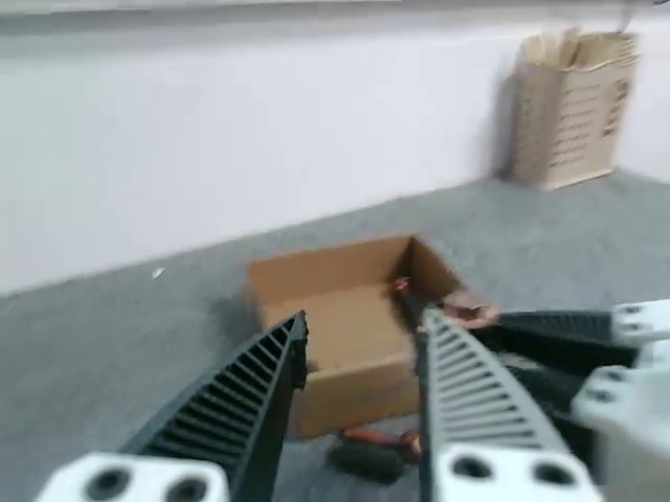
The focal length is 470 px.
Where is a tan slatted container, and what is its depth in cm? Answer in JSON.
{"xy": [570, 106], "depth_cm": 57.0}
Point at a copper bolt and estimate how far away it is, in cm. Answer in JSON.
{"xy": [369, 434], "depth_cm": 29.9}
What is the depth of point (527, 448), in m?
0.080
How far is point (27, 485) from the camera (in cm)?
27.9
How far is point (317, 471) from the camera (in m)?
0.285
